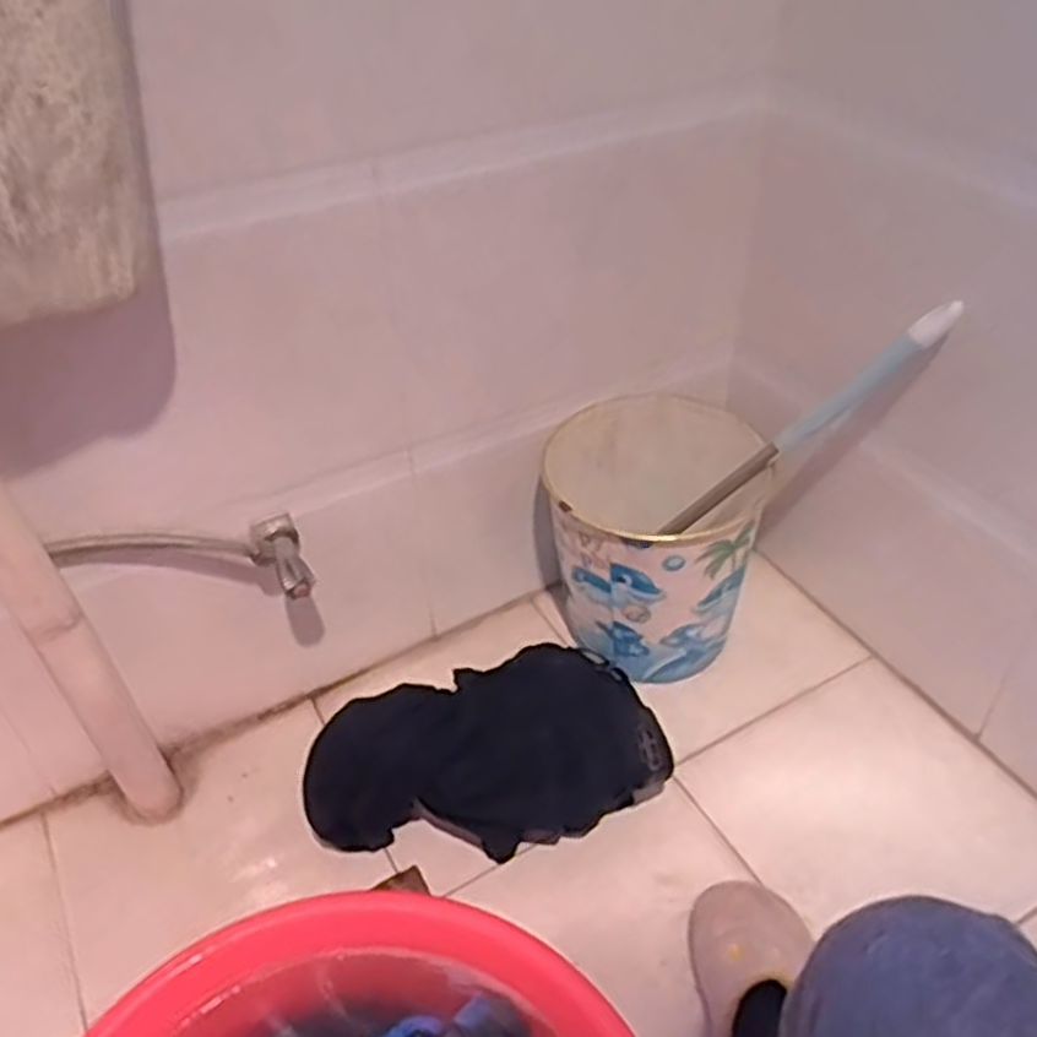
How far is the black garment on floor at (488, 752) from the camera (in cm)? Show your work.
Edge pixels: (305, 818), (654, 713)
Actual size ≈ 37.3 cm
Apparent size = sqrt((654 - 305)^2 + (818 - 713)^2) = 364 px
Focal length ≈ 930 px
Distance = focal length * actual size / apparent size = 930 * 37.3 / 364 = 95.3 cm
